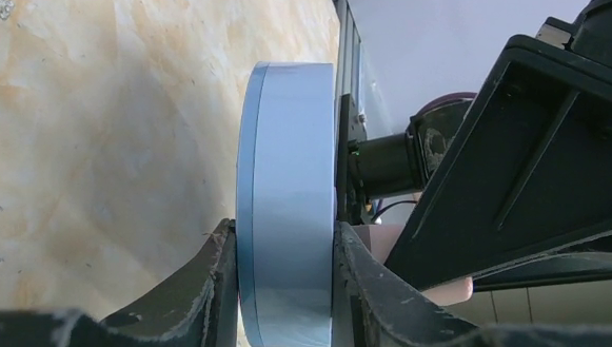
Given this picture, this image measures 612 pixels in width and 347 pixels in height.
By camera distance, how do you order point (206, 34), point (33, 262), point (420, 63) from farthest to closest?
point (420, 63) → point (206, 34) → point (33, 262)

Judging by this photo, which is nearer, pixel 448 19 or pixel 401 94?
pixel 448 19

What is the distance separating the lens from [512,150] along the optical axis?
14.6cm

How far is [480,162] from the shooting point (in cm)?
14.6

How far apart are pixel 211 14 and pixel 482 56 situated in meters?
0.596

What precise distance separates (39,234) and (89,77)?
60 millimetres

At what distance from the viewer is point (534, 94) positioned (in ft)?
0.480

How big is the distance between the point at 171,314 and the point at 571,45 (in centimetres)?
14.3

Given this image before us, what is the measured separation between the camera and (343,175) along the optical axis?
1.449 feet

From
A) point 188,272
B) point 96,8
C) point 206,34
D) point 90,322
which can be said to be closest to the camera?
point 90,322

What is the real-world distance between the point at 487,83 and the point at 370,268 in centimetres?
7.9

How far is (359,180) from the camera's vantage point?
0.456 metres

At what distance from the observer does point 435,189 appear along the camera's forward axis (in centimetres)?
14.7

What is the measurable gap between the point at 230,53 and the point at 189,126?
77 millimetres

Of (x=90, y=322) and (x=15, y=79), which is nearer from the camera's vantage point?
(x=90, y=322)

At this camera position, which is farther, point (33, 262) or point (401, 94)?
point (401, 94)

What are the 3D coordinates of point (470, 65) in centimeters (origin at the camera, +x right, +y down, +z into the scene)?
(26.8, -17.6, 75.3)

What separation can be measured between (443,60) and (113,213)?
690mm

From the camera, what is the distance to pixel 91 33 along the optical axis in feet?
0.532

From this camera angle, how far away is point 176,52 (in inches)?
8.46

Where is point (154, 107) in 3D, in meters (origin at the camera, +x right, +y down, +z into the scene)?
(-0.065, -0.028, 0.191)

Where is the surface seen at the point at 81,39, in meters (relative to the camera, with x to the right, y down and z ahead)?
(-0.080, -0.048, 0.158)

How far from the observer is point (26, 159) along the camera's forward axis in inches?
5.05
